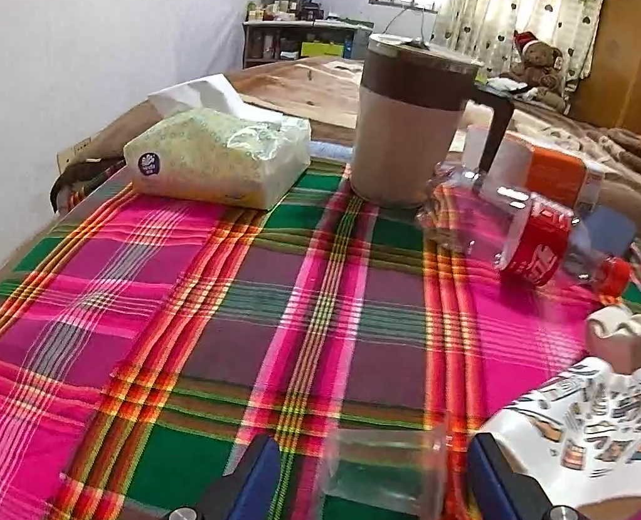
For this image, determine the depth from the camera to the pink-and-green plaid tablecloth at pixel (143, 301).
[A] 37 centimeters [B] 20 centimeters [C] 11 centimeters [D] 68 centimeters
B

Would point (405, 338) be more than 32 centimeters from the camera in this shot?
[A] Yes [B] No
B

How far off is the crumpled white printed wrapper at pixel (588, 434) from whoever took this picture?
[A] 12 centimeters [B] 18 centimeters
A

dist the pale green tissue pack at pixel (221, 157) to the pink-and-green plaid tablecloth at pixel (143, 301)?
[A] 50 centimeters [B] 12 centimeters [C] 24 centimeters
B

